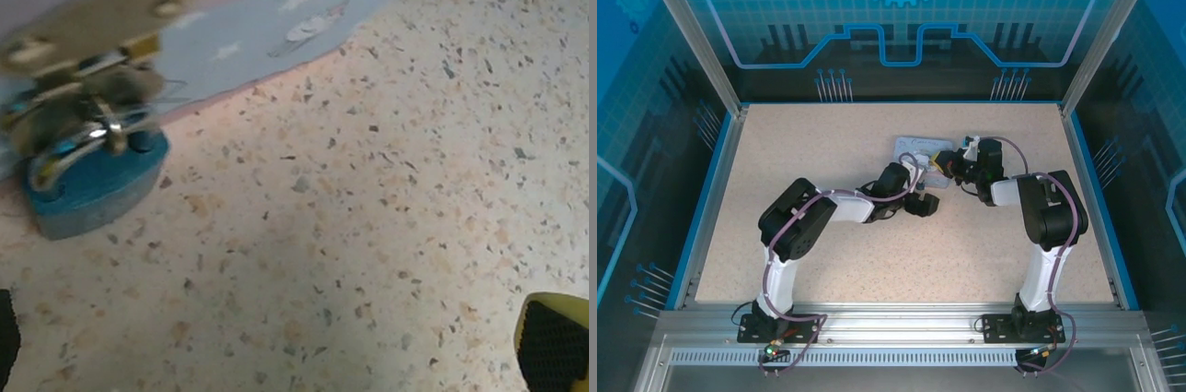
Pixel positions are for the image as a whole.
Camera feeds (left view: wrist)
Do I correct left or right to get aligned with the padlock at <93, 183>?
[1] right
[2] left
[2]
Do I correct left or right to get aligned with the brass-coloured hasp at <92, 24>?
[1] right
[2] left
[2]
